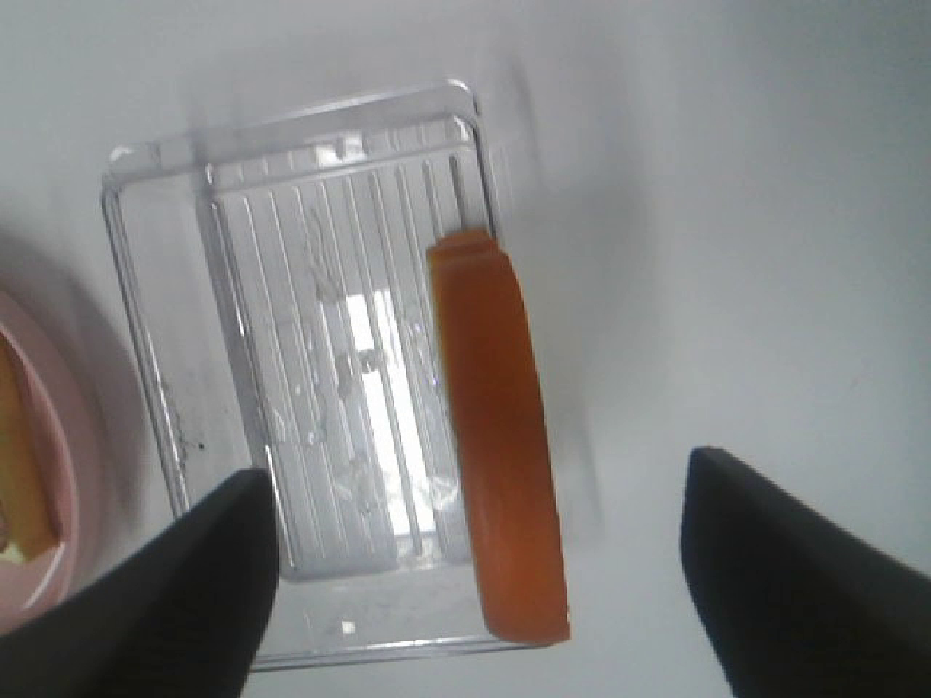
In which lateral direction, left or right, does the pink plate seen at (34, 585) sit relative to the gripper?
left
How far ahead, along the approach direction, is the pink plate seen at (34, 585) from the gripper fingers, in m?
about 0.173 m
